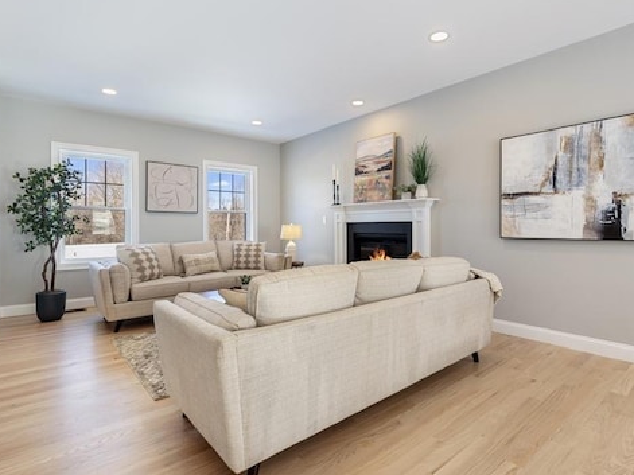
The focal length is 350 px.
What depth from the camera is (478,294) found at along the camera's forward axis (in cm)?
265

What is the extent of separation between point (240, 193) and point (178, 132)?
4.71ft

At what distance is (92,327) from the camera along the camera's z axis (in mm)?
4077

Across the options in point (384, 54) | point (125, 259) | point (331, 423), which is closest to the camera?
point (331, 423)

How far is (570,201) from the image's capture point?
3.03 metres

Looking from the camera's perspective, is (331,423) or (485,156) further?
(485,156)

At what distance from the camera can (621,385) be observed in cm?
237

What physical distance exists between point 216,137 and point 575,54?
5.02 m

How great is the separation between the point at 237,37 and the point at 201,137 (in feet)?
10.3

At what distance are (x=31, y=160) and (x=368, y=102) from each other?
4345 mm

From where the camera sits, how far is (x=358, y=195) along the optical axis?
16.6ft

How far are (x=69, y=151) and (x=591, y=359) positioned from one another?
6.33 m

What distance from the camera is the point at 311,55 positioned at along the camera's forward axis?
3.29 metres

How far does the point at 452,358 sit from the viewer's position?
2.49m

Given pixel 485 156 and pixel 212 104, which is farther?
pixel 212 104

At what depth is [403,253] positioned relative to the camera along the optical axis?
179 inches

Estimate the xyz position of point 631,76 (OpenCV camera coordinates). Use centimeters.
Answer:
(255, -131, 269)

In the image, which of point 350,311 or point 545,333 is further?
point 545,333

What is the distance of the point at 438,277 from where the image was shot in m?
2.45

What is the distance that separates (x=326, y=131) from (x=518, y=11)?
11.4ft

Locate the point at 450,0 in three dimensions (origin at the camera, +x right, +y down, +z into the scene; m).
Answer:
(0.95, -1.69, 2.41)

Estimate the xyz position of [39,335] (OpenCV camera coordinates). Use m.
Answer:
(-2.78, 0.98, 3.77)

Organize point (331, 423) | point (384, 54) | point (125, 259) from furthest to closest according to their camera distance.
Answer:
point (125, 259)
point (384, 54)
point (331, 423)
